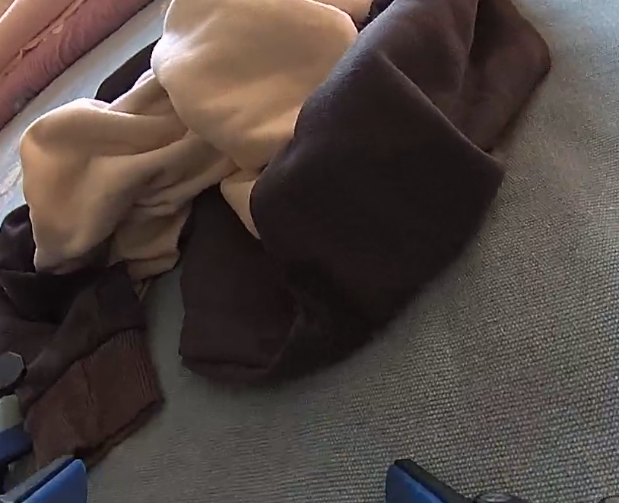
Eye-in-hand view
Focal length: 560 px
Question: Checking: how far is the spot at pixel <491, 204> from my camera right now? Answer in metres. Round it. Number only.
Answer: 0.20

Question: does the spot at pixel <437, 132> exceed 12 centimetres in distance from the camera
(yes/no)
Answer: yes

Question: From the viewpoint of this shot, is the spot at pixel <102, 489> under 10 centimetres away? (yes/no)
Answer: no

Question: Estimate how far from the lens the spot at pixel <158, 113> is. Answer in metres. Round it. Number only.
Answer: 0.24

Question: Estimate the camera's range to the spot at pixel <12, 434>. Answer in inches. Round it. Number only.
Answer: 10

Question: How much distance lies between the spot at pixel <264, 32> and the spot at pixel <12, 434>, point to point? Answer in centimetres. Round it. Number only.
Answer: 24

